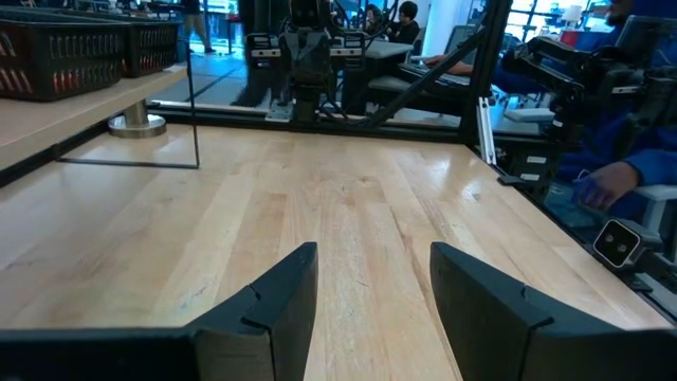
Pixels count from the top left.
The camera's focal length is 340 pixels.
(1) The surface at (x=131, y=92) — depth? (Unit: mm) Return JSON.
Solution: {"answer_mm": 320}
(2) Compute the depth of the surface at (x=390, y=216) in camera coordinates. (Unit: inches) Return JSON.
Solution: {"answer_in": 17.6}
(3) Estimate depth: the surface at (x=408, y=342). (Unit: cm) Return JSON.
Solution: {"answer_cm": 27.4}
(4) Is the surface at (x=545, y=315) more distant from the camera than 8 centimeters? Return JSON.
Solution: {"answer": false}
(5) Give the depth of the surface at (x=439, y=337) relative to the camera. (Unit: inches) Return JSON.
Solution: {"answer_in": 11.1}
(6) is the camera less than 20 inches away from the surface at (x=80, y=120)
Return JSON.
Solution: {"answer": true}
